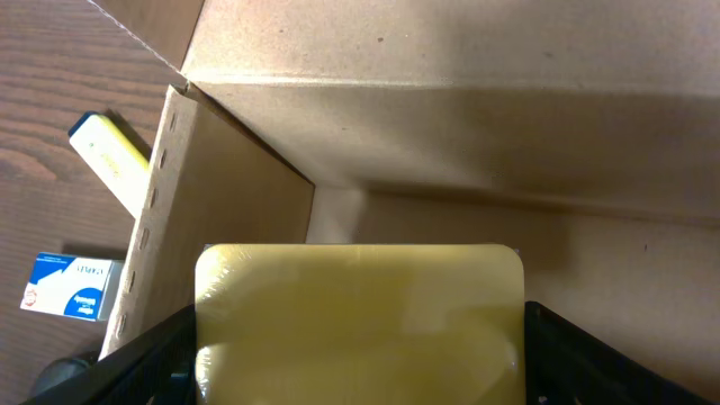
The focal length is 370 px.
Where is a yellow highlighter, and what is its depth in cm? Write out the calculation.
Pixel: (114, 158)
Endpoints: (99, 176), (133, 146)
Size in the image = √((133 − 99)² + (176 − 146)²) = 45 px
Physical size ≈ 2.5 cm
Depth = focal length × physical size / size in the image = 370 × 2.5 / 45 = 20.6 cm
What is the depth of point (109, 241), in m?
0.210
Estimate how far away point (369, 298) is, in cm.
8.4
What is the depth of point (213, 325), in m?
0.083
